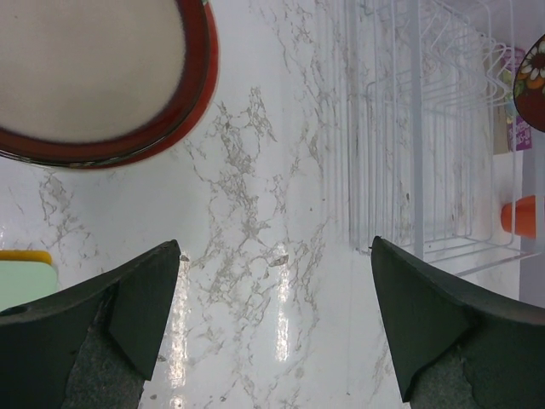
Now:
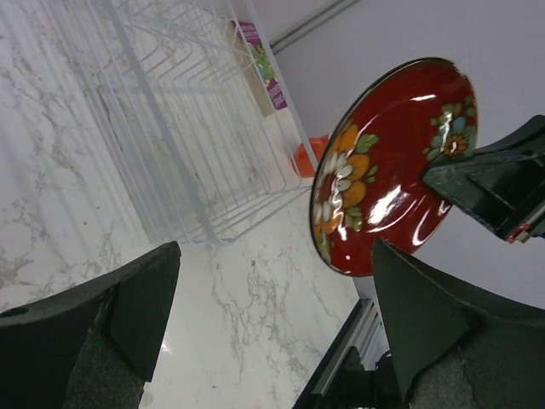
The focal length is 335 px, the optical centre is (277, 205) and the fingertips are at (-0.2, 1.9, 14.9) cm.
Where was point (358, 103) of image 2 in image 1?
out of view
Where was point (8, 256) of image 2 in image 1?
[257, 217]
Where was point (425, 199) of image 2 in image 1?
out of view
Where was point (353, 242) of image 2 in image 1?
out of view
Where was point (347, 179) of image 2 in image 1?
out of view
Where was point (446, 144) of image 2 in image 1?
out of view
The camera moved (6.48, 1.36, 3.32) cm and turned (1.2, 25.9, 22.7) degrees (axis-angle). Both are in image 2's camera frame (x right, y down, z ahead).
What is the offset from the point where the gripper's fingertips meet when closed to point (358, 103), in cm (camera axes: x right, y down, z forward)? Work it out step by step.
Match in image 1: out of view, so can't triangulate
Depth ≈ 18.9 cm
Right of the camera = (x - centre x) × depth / focal length = (358 - 277) × 18.9 / 335 = 4.6 cm
Down from the camera = (y - centre y) × depth / focal length = (103 - 205) × 18.9 / 335 = -5.8 cm
From the fingertips = (right, down, depth) - fingertips = (4.6, -5.8, 18.9) - (-0.2, 1.9, 14.9) = (4.8, -7.7, 4.0) cm
Is that point where the fingertips would close? no
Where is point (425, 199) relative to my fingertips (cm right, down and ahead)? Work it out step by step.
Match in image 1: out of view, so can't triangulate
Depth ≈ 27.1 cm
Right of the camera = (x - centre x) × depth / focal length = (425 - 277) × 27.1 / 335 = 12.0 cm
Down from the camera = (y - centre y) × depth / focal length = (199 - 205) × 27.1 / 335 = -0.5 cm
From the fingertips = (right, down, depth) - fingertips = (12.0, -0.5, 27.1) - (-0.2, 1.9, 14.9) = (12.2, -2.4, 12.2) cm
Is that point where the fingertips would close? no
